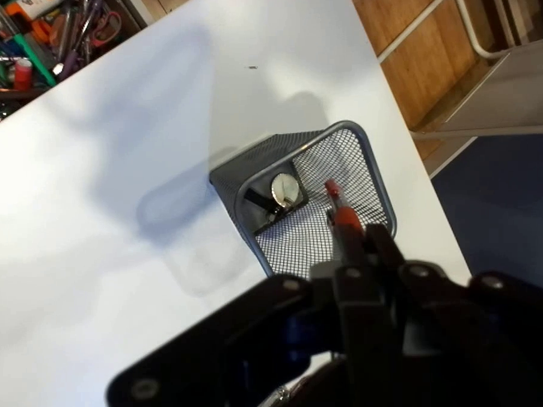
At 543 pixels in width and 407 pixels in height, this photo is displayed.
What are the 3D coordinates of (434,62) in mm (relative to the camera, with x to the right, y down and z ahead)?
(508, -438, 1367)

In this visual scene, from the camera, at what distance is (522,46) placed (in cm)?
127.6

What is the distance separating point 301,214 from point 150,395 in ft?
0.990

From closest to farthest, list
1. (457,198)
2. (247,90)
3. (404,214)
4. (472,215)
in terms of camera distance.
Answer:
(247,90)
(404,214)
(472,215)
(457,198)

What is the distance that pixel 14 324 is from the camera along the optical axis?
0.329 metres

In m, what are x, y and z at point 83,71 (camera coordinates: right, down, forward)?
(-0.130, -0.091, 0.310)

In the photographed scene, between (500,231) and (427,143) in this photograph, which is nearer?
(500,231)

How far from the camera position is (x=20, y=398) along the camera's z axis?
13.50 inches

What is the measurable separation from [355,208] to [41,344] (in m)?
0.261

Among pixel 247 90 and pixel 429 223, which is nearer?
pixel 247 90

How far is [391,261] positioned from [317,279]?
24 millimetres

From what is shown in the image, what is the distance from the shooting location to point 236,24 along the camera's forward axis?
1.110ft

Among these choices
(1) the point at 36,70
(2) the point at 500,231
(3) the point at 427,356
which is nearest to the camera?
(3) the point at 427,356

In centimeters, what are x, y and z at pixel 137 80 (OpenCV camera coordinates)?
(-9.7, -8.9, 32.3)

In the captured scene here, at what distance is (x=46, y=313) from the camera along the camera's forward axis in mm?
336

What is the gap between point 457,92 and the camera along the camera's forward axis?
1.427 metres

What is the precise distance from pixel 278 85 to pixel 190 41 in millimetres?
77

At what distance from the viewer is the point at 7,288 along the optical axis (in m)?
0.322

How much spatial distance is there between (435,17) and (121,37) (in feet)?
3.434

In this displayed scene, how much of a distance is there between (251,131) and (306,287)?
0.256 m

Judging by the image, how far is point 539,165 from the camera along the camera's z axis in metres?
1.104

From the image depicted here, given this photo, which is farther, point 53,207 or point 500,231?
point 500,231

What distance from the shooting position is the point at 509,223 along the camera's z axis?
1.025 m
